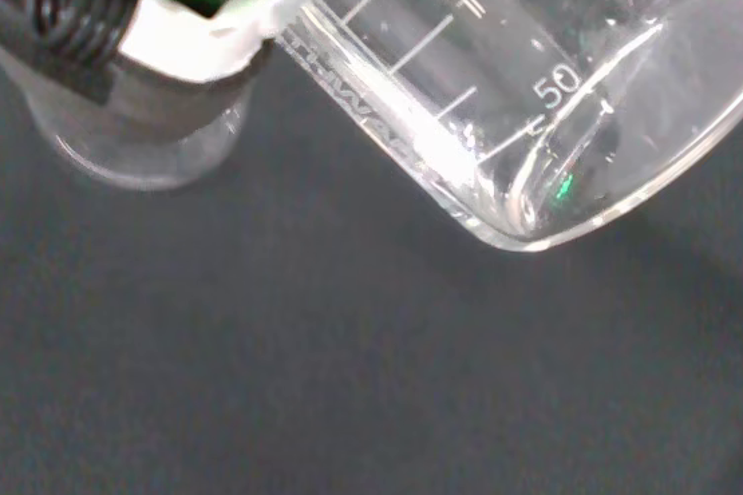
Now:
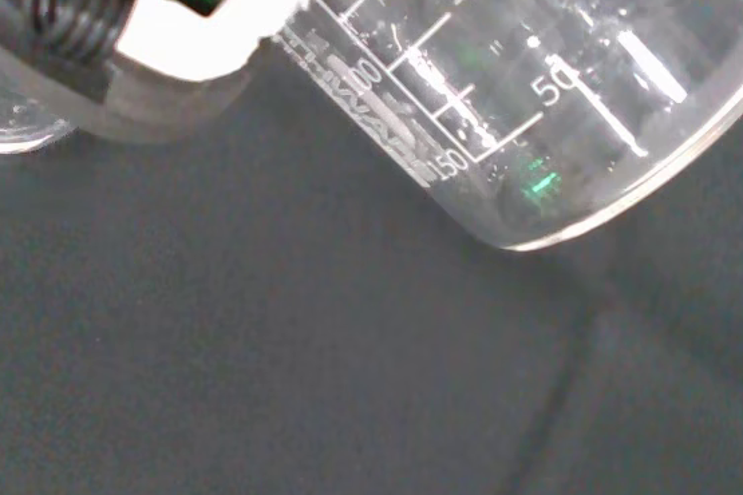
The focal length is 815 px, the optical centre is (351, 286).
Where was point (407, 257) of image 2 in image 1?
[568, 283]
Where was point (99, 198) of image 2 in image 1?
[246, 232]
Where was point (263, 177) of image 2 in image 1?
[408, 204]
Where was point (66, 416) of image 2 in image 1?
[218, 454]
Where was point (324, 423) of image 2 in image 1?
[487, 464]
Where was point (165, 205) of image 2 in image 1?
[311, 236]
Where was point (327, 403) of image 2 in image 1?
[488, 442]
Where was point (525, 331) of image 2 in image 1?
[709, 361]
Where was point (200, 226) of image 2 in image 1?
[346, 257]
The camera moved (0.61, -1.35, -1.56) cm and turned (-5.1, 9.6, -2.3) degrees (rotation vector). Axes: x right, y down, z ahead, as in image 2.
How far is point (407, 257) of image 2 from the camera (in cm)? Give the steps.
In image 1: (568, 283)
Lens distortion: small
Without the rotation = (568, 283) rotated by (5.1, -9.6, 2.3) degrees = (429, 217)
Disparity in y = 217 - 257 = -40 px
Pixels from centre = 217 - 286 = -69 px
Depth = (focal length * move down - pixels from centre * move ahead) / disparity = (815 * (-1.35) - (-69) * (-1.56)) / (-40) = (-1100.25 - 107.64) / (-40) = -1207.89 / (-40) = 30.2 cm
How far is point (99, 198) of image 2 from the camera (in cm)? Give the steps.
In image 1: (246, 232)
Lens distortion: small
Without the rotation = (246, 232) rotated by (5.1, -9.6, 2.3) degrees = (105, 148)
Disparity in y = 148 - 198 = -50 px
Pixels from centre = 148 - 286 = -138 px
Depth = (focal length * move down - pixels from centre * move ahead) / disparity = (815 * (-1.35) - (-138) * (-1.56)) / (-50) = (-1100.25 - 215.28) / (-50) = -1315.53 / (-50) = 26.3 cm
